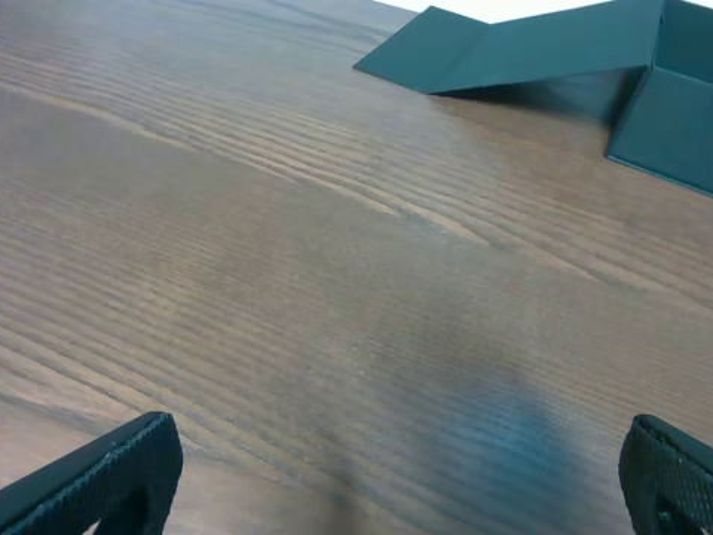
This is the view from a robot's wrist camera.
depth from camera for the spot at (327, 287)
28.0 cm.
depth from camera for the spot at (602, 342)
26.5 cm.
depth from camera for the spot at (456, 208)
33.3 cm.
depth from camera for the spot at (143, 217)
30.6 cm.
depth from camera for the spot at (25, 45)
43.3 cm.
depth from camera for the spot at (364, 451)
21.9 cm.
